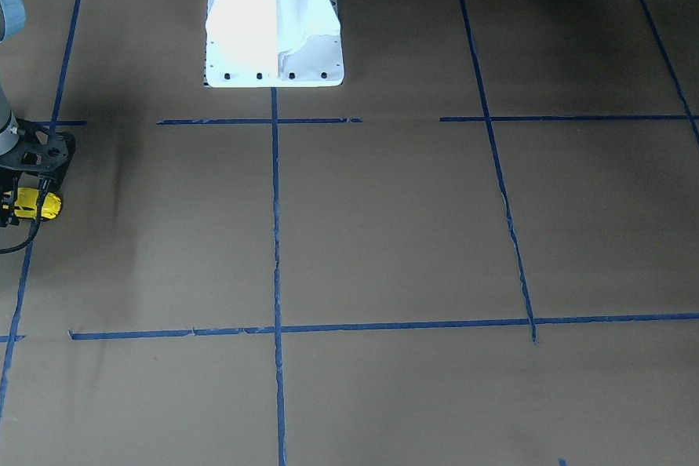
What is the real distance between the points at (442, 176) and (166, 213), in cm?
48.4
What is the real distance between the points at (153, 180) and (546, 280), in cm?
67.9
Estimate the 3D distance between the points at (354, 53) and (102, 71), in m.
0.482
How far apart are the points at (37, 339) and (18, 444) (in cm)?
15.0
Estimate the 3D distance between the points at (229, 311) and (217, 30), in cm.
57.3
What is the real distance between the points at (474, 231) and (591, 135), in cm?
32.5
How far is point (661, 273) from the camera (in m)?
0.903
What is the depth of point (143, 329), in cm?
82.2
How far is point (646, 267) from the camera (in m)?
0.904
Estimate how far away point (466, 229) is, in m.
0.919
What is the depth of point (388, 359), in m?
0.818
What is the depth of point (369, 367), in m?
0.814
